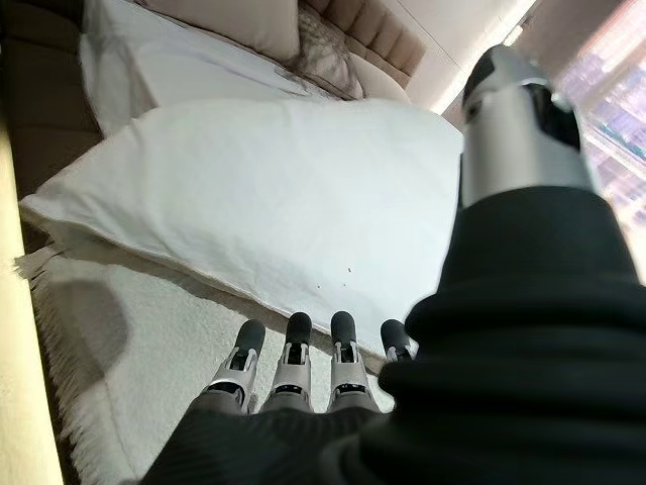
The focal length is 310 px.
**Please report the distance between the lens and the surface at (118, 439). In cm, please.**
28.9 cm.

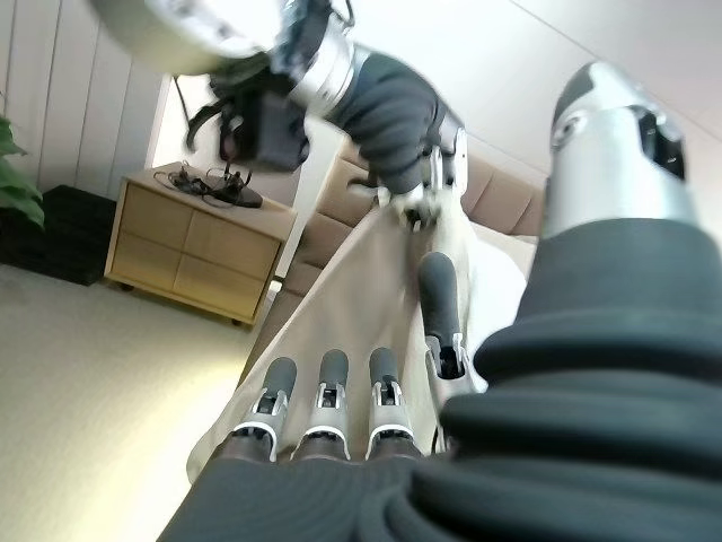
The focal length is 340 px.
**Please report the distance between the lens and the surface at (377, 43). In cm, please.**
120.8 cm.

